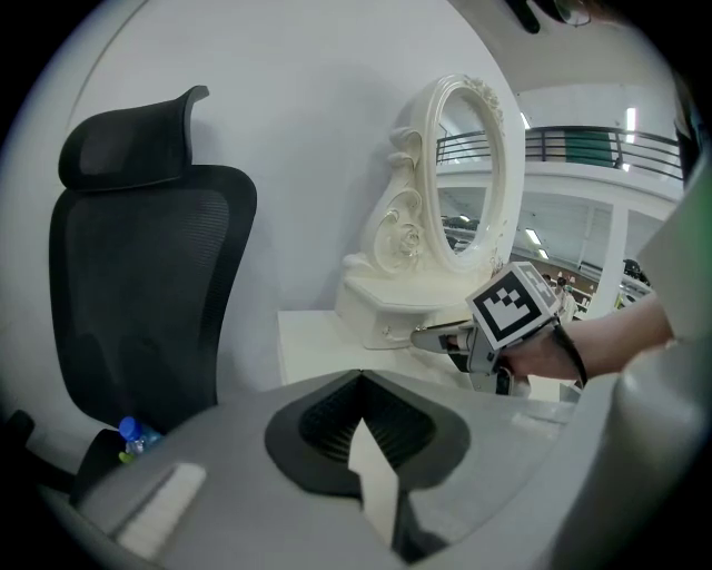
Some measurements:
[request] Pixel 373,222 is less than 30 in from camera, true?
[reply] Yes
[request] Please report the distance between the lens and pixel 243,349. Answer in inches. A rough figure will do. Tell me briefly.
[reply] Somewhere near 13 in.
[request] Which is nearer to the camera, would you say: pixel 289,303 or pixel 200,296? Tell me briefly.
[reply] Pixel 200,296, by the look of it.
